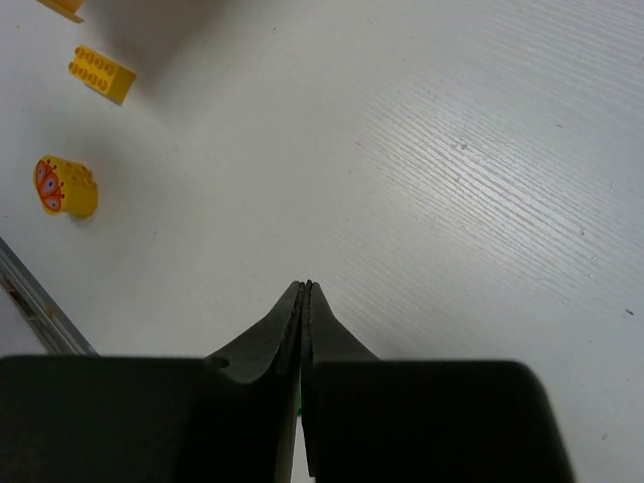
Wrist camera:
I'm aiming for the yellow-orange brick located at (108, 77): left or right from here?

Left.

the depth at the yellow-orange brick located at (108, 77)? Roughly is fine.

Approximately 372 millimeters.

